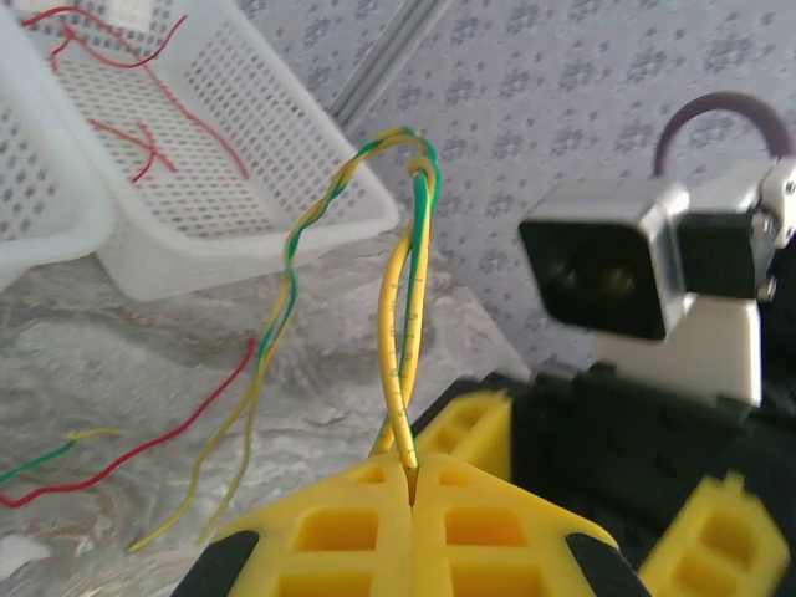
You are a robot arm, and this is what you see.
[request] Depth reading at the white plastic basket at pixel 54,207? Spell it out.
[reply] two hundred forty-one millimetres
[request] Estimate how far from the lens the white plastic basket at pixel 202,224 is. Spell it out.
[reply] four hundred twenty-six millimetres
